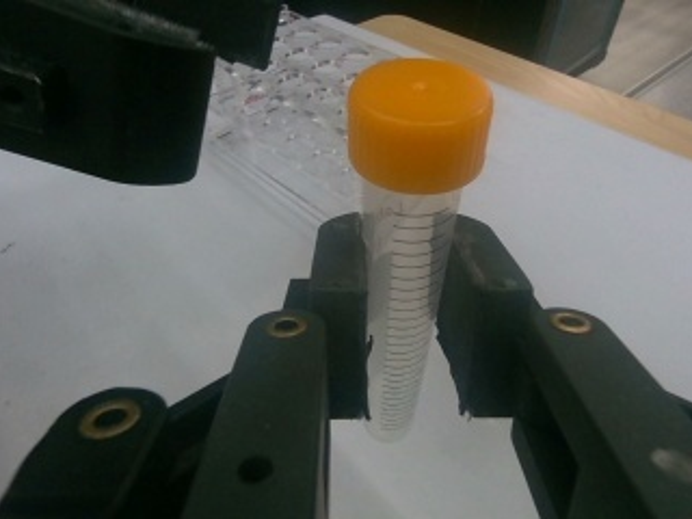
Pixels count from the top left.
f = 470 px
- How much jaw opening does the orange cap located at (420, 102) require? Use mm. Digits only.
= 18
- The orange cap located at (420, 102) — depth? Use mm. Digits only.
= 59
